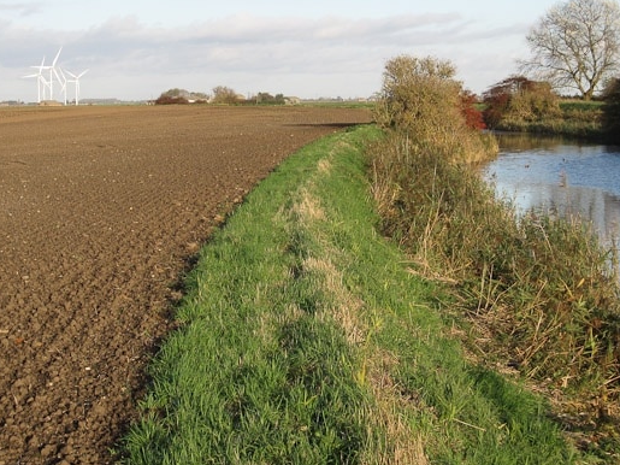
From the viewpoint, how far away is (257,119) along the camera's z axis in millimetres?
54304

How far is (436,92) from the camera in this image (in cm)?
3119

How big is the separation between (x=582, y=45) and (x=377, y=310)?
201ft

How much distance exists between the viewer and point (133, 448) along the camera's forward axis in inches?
171

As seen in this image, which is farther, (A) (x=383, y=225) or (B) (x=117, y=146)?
(B) (x=117, y=146)

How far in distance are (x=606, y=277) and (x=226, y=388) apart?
19.5 feet

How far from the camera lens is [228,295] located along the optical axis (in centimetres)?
737

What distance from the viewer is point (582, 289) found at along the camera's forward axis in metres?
9.08

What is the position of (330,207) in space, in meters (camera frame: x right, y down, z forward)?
(0.34, -0.41, 12.84)

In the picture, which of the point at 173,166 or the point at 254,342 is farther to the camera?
the point at 173,166

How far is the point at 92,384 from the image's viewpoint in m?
5.33

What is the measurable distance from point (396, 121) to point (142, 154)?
11.3m

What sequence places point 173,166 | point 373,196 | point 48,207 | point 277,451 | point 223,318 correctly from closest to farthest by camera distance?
1. point 277,451
2. point 223,318
3. point 48,207
4. point 373,196
5. point 173,166

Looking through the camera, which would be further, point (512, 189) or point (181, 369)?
point (512, 189)

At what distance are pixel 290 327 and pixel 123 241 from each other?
4431 millimetres

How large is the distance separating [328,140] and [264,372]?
2342 cm

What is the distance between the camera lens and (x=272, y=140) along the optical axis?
31.4m

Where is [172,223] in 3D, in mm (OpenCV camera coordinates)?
(-2079, -137, 11742)

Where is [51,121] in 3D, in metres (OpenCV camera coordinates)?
(-17.24, -7.42, 51.55)

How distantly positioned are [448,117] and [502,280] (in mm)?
21822

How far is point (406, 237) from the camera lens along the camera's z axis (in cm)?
1248

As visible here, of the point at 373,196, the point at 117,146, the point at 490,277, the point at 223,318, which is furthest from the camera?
the point at 117,146

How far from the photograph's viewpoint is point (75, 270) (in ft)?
28.0
